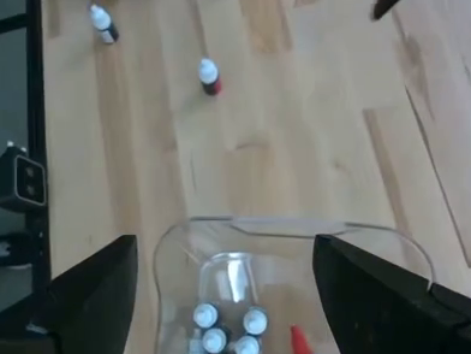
Using pixel coordinates with the origin at the top-left corner, does the white-capped bottle at (105, 27) have a larger x value than the pointed red cap at (302, 352)?
No.

If I poke the white-capped bottle at (105, 27) on its right side, will it slide toward the centre of the photo?
No.

To get the pointed red cap at (302, 352) farther from the gripper, should someone slide it left or right in the camera image?
Right.

